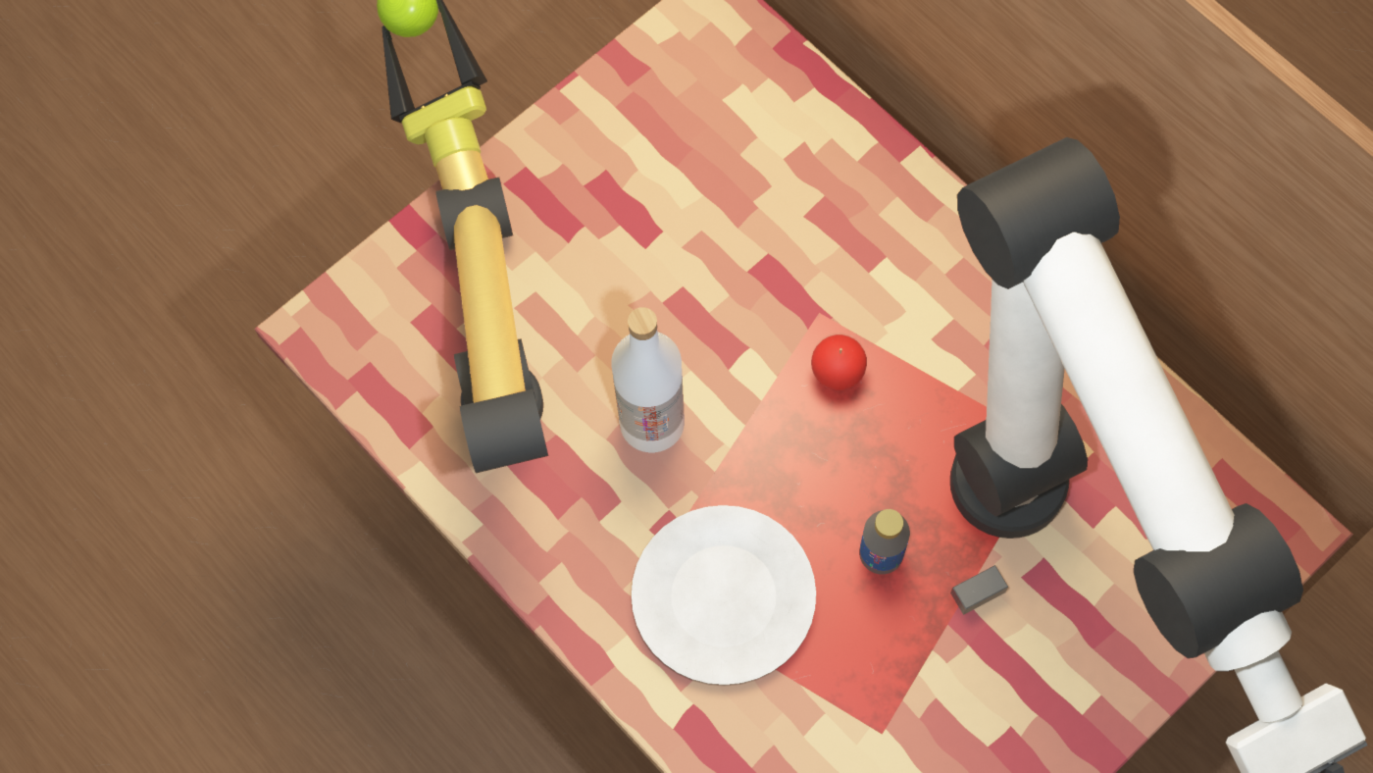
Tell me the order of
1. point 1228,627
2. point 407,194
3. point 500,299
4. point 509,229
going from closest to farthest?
point 1228,627, point 500,299, point 509,229, point 407,194

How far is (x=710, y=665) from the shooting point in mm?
2221

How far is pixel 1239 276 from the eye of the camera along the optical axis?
2190 millimetres

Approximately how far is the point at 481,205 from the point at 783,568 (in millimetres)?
555

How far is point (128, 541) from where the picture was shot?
2.951 metres

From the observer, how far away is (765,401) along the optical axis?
2.345m

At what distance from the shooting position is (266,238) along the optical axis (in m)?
3.127

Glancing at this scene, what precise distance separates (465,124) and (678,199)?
0.273 m

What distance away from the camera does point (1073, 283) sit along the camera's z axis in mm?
1780

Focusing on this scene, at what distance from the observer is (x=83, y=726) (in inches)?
112.32

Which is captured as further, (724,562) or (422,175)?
(422,175)

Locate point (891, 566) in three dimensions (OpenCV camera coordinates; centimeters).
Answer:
(23.0, 20.2, 224.2)

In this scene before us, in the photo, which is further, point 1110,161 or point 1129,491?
point 1110,161

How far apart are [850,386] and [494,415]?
0.469m

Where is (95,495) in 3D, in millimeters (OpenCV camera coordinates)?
(-879, 163, 2978)

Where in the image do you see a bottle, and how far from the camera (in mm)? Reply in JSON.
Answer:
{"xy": [648, 385], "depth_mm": 2141}

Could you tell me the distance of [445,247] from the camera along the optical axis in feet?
7.956

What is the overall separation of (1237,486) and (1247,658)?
56.2 centimetres
